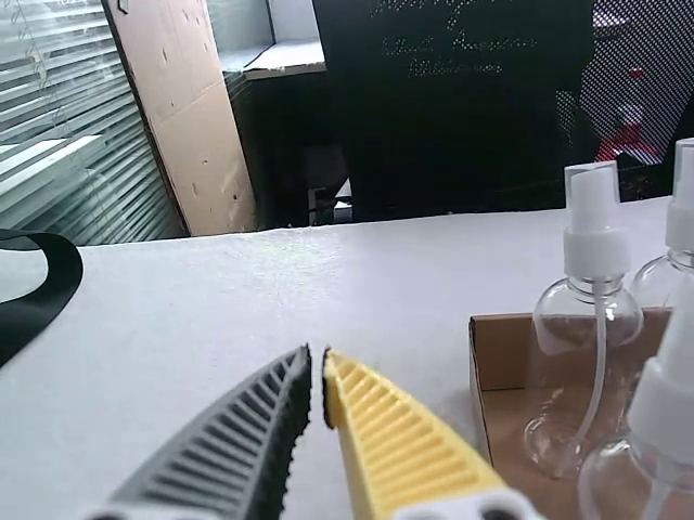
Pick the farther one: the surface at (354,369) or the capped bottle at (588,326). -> The capped bottle at (588,326).
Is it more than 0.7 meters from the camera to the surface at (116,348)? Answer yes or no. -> No.
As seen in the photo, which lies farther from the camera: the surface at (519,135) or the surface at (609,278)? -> The surface at (519,135).
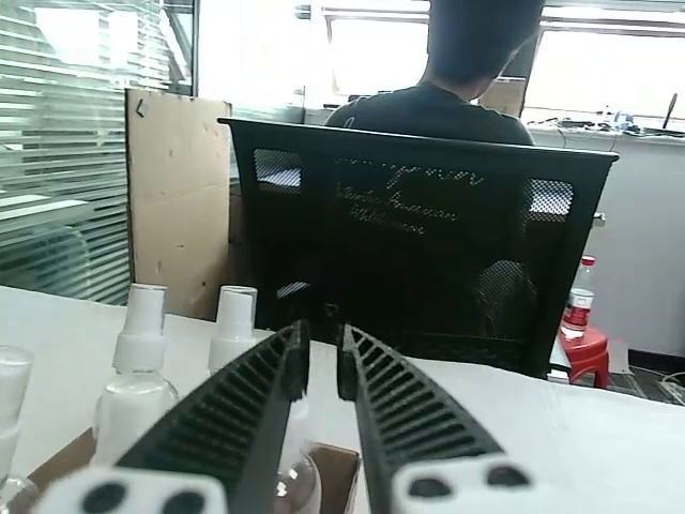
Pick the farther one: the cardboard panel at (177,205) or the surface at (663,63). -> The surface at (663,63).
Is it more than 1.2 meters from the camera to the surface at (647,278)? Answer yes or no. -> Yes.
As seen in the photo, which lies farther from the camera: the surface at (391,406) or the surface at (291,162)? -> The surface at (291,162).
